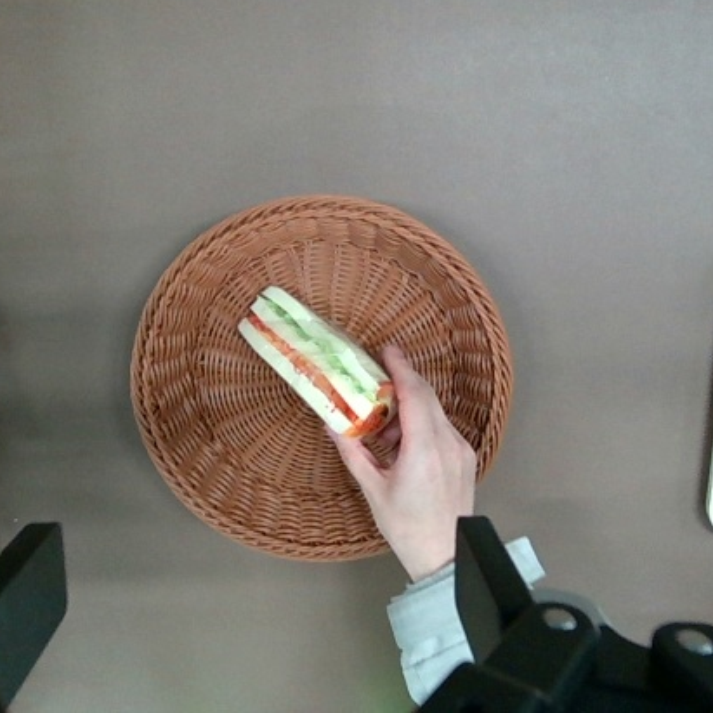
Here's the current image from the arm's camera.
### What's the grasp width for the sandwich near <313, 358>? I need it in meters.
approx. 0.051 meters

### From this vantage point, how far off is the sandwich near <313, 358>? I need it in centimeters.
approx. 46.5 centimeters

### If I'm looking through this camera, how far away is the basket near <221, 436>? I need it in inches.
approx. 22.4 inches

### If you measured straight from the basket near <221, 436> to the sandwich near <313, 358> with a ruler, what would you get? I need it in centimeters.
approx. 15.2 centimeters

